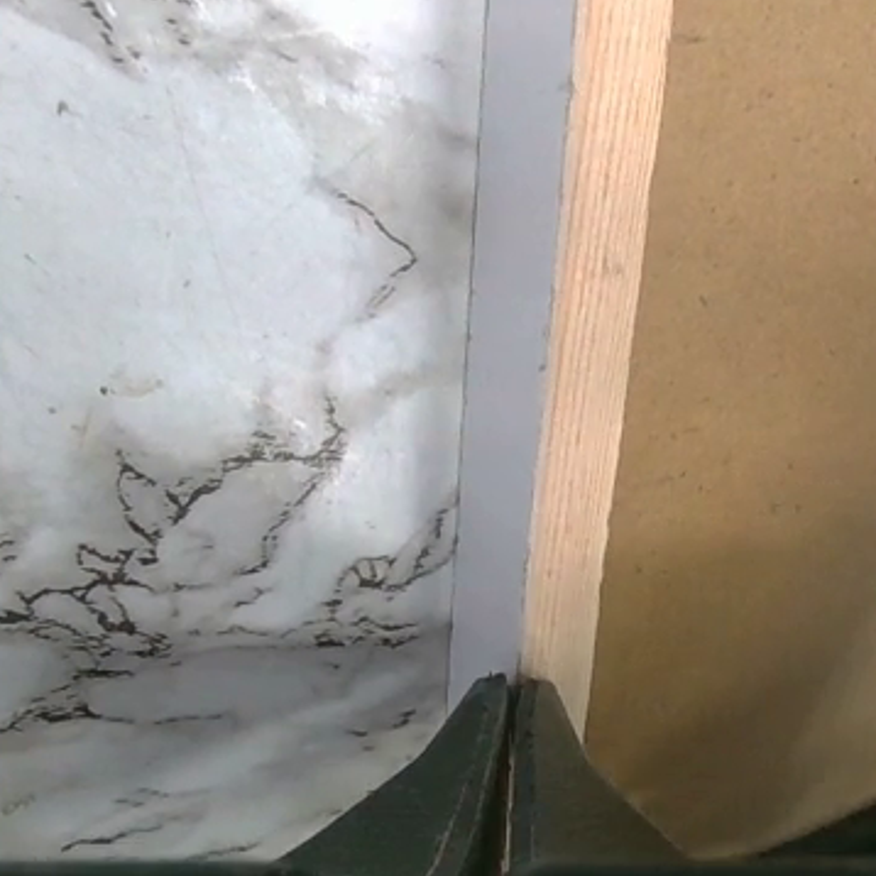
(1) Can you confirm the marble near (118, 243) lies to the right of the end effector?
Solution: no
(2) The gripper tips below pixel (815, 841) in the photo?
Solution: no
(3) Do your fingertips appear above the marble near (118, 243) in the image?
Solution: no
